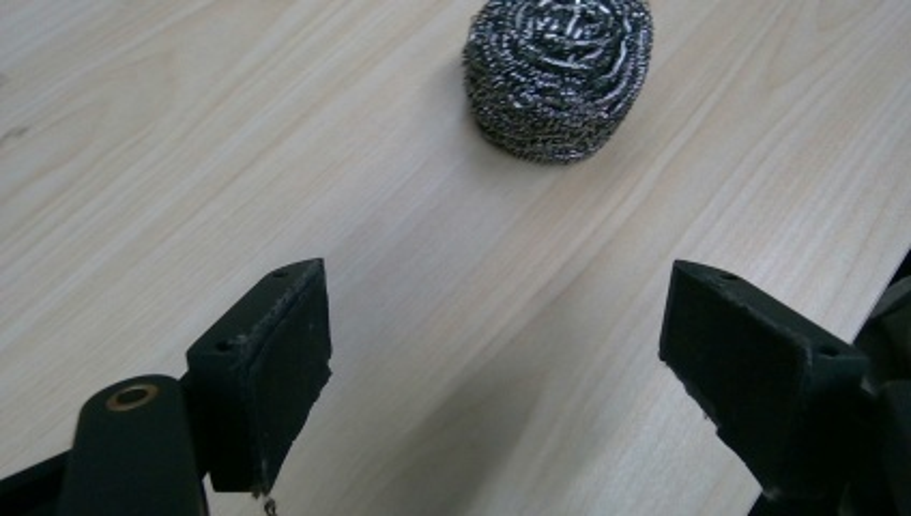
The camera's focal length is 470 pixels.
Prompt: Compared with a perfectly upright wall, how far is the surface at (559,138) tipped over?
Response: 0°

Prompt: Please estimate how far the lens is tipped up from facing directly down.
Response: 18°

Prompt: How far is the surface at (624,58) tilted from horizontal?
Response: 23°

